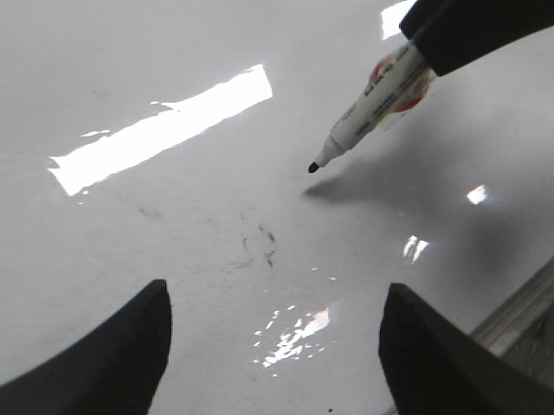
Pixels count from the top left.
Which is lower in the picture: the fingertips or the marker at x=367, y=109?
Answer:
the fingertips
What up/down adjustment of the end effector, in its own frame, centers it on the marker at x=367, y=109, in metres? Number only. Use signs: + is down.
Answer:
-0.037
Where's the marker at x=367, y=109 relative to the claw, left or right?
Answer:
right
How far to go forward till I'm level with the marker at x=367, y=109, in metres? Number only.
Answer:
0.106
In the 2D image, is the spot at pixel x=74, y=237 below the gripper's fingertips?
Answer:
no
